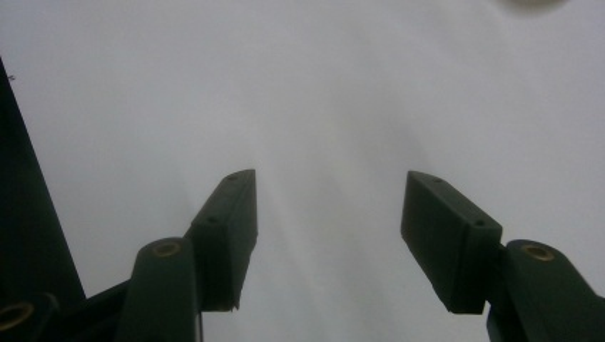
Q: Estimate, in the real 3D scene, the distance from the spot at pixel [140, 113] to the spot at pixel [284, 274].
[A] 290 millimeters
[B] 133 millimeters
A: B
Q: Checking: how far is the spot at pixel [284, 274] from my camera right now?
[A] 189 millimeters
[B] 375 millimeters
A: A
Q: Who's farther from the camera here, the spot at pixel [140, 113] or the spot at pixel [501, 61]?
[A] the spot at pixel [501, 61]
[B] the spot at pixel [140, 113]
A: A
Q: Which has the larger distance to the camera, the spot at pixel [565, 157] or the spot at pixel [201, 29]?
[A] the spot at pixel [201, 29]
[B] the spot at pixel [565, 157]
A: B
